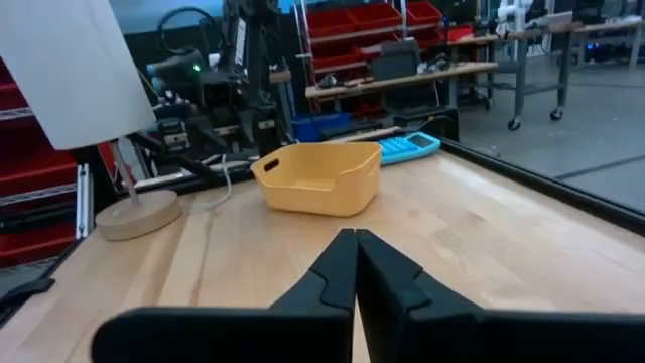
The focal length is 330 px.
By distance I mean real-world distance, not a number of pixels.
Going straight from the point at column 325, row 284 to the point at column 443, row 107 covers 2796 mm.
Relative to the camera, the point at column 605, row 169 sits at a depth of 2133 mm.
In this photo, of the point at column 325, row 284 and the point at column 157, row 198, the one closer to the camera is the point at column 325, row 284.
The direct distance between the point at column 605, row 169 and the point at column 297, row 148 works out to 2442 mm.
The point at column 443, row 107 is at a depth of 2613 mm.
Looking at the point at column 346, row 109 and the point at column 26, row 309, the one further back is the point at column 346, row 109.
The distance between the camera and the point at column 297, row 148 comes out to 613 mm.
